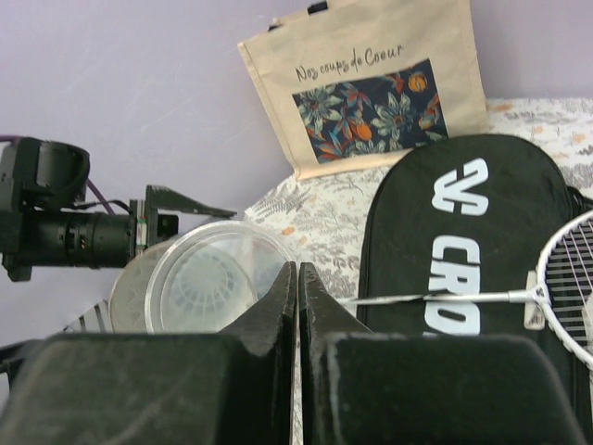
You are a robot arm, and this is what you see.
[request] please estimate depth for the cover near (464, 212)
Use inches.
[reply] 17.1 inches
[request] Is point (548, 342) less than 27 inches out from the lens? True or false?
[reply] true
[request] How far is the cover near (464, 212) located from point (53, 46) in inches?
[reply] 23.8 inches
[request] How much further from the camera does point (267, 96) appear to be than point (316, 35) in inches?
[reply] 4.1 inches
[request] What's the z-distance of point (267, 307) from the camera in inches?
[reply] 3.8 inches
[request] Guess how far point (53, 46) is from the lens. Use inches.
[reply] 20.1 inches
